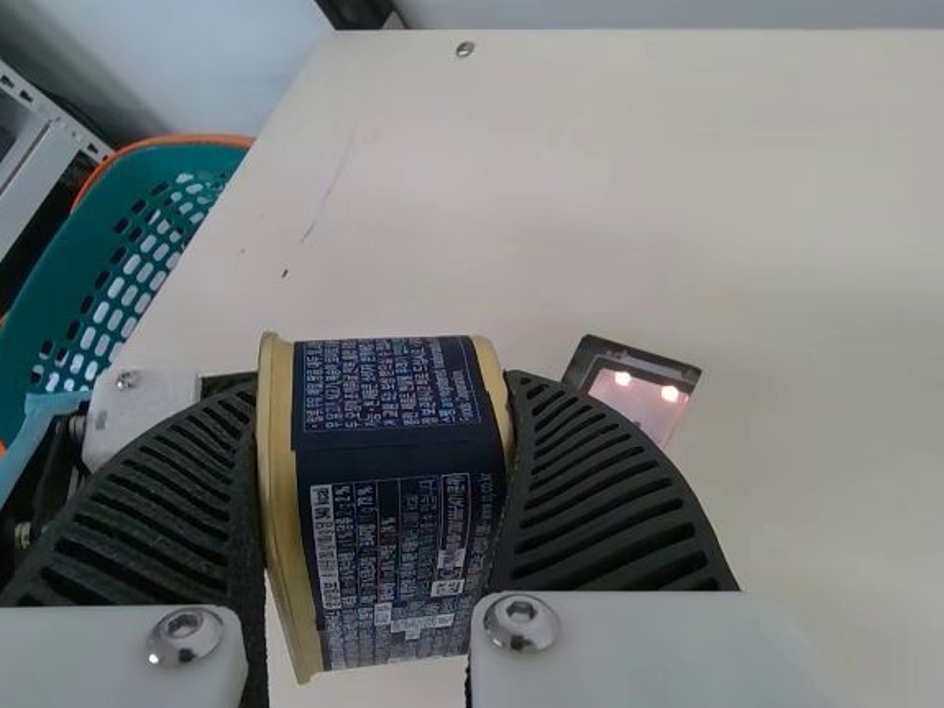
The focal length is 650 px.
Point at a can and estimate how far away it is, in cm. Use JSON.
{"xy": [386, 432], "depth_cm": 10.8}
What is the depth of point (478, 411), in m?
0.11
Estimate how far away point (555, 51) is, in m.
0.43
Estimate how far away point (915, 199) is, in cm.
28.2
